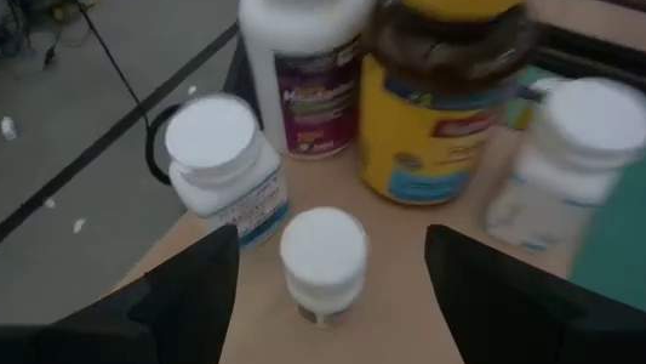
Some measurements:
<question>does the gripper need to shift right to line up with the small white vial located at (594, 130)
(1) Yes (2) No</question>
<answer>1</answer>
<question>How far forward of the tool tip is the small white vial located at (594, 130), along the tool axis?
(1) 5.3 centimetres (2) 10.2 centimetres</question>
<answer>1</answer>
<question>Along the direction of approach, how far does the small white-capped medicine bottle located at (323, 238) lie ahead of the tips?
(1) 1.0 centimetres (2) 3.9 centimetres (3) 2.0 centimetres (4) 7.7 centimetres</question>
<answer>2</answer>
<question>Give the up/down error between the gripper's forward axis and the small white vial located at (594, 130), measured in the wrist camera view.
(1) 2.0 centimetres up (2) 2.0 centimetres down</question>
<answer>1</answer>
